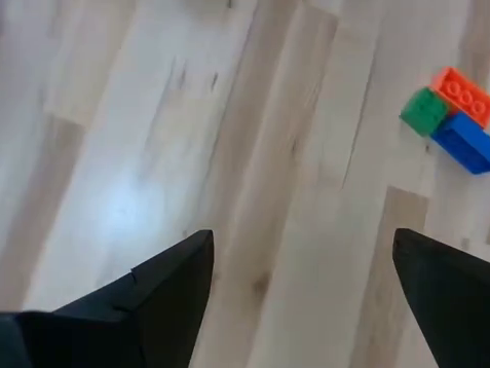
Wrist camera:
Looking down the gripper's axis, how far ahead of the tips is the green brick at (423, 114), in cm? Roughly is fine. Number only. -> 22
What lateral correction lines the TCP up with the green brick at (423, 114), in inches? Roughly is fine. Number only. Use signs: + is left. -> -5
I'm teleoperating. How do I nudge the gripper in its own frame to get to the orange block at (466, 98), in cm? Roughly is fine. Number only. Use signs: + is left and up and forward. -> [-18, 3, 24]
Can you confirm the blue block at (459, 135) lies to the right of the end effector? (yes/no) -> yes
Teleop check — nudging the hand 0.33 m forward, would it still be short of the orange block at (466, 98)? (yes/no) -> no
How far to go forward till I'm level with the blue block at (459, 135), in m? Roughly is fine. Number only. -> 0.21
